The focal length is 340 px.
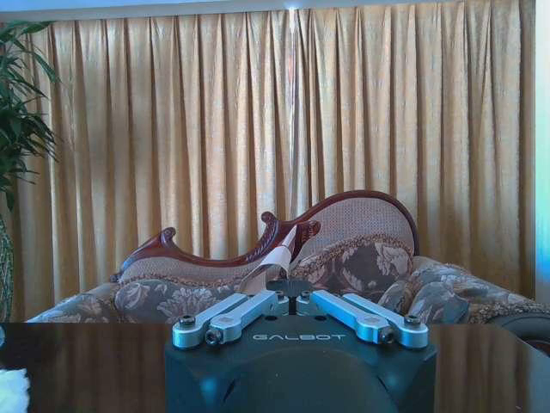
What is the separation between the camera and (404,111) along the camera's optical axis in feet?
7.727

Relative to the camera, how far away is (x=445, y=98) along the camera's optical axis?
2.349m

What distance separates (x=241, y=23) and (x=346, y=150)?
1.166 metres

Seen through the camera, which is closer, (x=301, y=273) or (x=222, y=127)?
(x=301, y=273)

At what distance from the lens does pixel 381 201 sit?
1.812 metres

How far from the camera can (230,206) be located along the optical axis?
7.929ft

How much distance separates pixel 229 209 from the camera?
2416mm

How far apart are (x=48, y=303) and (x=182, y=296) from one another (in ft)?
5.055

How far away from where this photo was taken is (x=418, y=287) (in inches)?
53.89

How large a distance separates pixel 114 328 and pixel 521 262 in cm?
261.4

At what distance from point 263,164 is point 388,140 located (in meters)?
0.904

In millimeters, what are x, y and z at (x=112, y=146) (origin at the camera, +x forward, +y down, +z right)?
(2450, -454, -1163)

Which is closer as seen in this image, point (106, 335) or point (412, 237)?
point (106, 335)

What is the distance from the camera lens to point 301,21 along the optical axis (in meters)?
2.357

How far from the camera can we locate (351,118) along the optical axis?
2383mm

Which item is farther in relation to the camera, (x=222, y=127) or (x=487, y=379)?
(x=222, y=127)

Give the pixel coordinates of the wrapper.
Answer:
(274, 261)

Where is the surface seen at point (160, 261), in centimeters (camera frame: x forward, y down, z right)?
(183.7, 29.1, -60.6)
